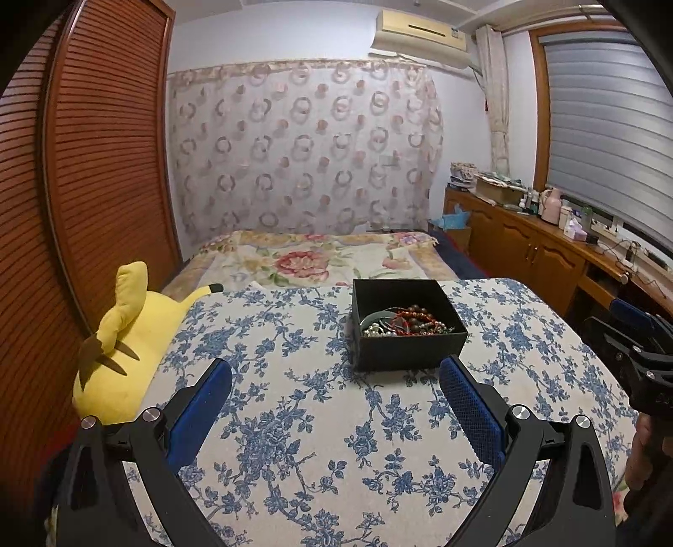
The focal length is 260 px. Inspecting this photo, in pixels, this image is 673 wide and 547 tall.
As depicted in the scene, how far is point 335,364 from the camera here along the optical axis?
310mm

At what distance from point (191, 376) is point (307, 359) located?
0.153 metres

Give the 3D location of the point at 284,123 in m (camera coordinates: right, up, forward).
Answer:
(-0.416, 1.291, 1.732)

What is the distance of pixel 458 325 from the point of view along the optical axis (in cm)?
29.5

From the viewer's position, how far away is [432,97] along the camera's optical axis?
1.714 metres

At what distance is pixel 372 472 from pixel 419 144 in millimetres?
2315

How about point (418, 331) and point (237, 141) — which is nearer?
point (418, 331)

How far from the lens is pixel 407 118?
1799 mm

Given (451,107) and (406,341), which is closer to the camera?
(406,341)

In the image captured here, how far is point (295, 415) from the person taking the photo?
0.244 meters

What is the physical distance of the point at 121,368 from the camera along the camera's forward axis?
36.2cm

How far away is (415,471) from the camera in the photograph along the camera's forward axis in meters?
0.185

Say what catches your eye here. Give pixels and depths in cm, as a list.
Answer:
- flowered cloth (319, 420): 23.9 cm
- yellow plush toy (125, 336): 42.8 cm
- bed (319, 261): 123.2 cm
- black open box (410, 349): 27.8 cm

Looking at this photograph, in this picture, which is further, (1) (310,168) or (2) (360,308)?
(1) (310,168)

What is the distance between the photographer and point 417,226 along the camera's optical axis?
2279mm

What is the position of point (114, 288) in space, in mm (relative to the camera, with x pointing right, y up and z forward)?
(-755, -7, 638)

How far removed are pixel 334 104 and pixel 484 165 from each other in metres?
1.527

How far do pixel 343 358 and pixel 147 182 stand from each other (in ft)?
3.669
